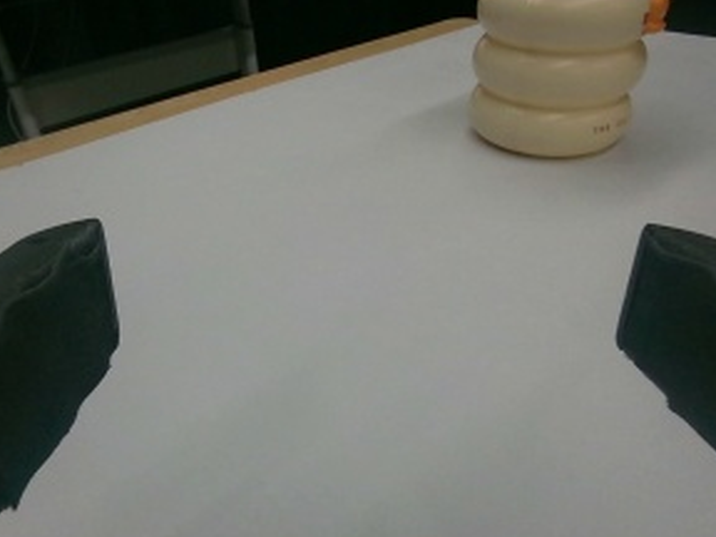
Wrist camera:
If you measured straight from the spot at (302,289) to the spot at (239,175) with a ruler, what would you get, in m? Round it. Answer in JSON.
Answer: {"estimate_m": 0.13}
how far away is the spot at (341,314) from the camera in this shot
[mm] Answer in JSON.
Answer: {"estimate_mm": 238}
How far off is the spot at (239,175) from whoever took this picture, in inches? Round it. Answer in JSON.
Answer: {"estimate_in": 14}
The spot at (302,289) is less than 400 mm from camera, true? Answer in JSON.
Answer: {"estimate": true}
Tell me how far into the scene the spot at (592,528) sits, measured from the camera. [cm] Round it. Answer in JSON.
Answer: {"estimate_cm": 16}
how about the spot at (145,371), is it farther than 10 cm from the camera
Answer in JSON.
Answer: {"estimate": true}
